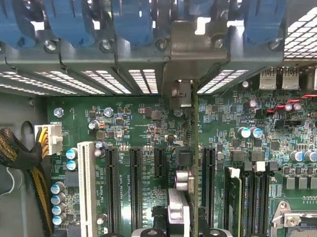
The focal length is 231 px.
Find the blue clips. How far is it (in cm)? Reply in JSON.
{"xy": [66, 20], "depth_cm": 7.0}
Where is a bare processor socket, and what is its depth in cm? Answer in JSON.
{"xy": [312, 233], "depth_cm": 20.2}
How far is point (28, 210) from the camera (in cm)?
17.9
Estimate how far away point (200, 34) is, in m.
0.083
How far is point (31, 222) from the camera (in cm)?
18.2
